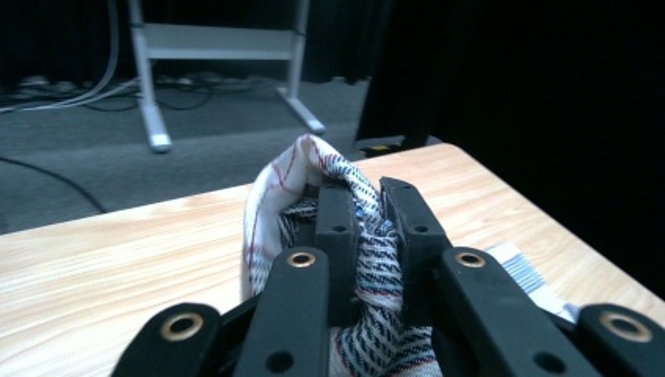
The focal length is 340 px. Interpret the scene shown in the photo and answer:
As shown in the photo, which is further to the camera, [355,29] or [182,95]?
[355,29]

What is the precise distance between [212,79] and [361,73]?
0.959 metres

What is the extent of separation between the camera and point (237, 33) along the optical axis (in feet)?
5.301

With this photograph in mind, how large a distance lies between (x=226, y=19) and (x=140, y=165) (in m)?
0.814

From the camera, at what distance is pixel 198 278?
0.314 m

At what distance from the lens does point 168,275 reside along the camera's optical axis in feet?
1.021

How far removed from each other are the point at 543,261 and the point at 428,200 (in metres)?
0.161

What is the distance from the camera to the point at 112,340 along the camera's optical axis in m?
0.261

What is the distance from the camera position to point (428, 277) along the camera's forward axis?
0.259ft

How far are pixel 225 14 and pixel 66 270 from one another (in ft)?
5.246

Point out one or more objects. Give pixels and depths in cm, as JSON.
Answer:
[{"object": "fabric", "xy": [369, 259], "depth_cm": 8.6}]

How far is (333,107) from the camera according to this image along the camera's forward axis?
2011 millimetres

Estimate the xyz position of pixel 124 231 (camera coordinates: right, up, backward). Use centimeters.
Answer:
(-20.7, -4.2, -33.7)

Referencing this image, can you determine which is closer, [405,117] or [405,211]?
[405,211]

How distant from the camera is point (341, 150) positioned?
5.483 ft

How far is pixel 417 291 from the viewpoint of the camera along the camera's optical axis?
0.263 ft

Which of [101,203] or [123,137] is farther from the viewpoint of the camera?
[123,137]

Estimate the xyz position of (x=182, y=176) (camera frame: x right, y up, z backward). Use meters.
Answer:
(-0.576, 0.047, -1.302)
